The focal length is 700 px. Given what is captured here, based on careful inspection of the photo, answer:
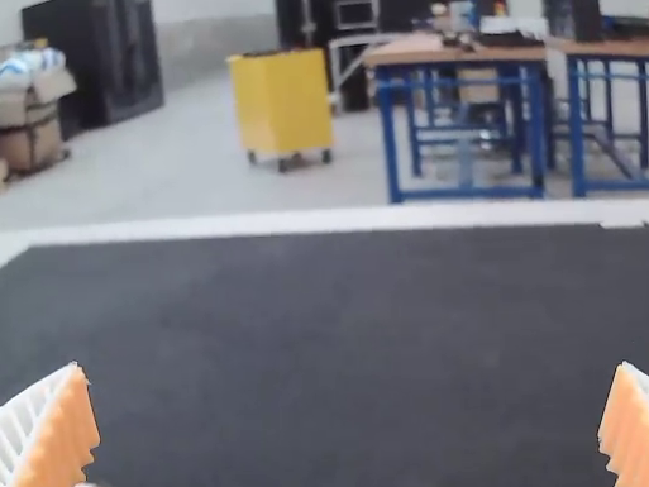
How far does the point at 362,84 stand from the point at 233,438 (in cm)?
669.5

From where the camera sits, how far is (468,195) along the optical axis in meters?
3.432

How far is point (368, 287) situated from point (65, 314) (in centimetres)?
37.9

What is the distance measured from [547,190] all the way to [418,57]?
1122 millimetres

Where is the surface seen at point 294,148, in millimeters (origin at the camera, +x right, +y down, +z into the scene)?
(-222, -694, 5063)

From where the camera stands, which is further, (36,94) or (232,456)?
(36,94)

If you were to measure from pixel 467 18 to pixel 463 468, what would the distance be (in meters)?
4.215

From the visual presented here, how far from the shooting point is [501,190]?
3409mm

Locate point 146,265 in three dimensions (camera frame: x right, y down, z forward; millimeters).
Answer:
(-254, 29, 968)

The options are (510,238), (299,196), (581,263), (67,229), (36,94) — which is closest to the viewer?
(581,263)

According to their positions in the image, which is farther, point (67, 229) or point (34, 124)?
point (34, 124)

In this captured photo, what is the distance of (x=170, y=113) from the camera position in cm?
776.2

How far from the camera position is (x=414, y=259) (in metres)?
0.872

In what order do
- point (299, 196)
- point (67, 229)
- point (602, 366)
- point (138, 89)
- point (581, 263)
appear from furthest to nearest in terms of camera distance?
point (138, 89) > point (299, 196) > point (67, 229) > point (581, 263) > point (602, 366)

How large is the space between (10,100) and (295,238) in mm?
5935

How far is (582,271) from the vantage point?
2.547 ft

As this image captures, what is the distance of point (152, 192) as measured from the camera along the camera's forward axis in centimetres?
480.2

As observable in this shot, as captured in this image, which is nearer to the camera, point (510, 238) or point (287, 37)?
point (510, 238)

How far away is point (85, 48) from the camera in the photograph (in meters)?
6.800

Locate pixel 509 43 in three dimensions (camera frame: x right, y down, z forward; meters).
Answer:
(0.869, -0.961, 3.089)

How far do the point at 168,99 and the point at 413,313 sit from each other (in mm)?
7699

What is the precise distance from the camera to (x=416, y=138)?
465.6cm

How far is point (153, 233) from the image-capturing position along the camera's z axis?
1129 mm
